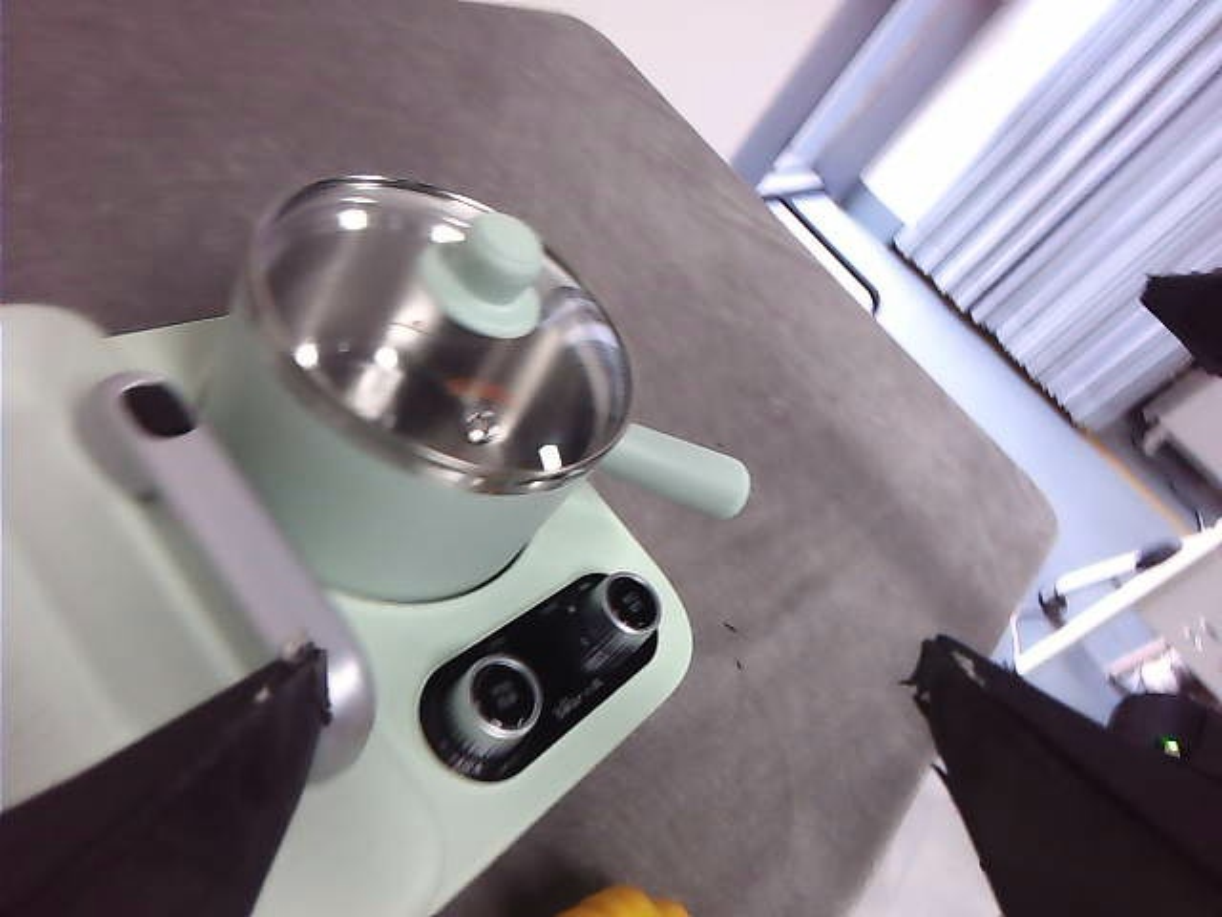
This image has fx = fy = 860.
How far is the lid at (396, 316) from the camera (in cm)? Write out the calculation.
Actual size: about 15.3 cm
Opposite edges: (251, 261), (627, 404)
Size in the image = sqrt((627 - 251)^2 + (404 - 261)^2) = 402 px
Depth = focal length * actual size / size in the image = 860 * 15.3 / 402 = 32.7 cm
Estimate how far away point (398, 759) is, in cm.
28.3
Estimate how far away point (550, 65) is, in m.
0.894
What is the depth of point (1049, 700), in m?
0.099
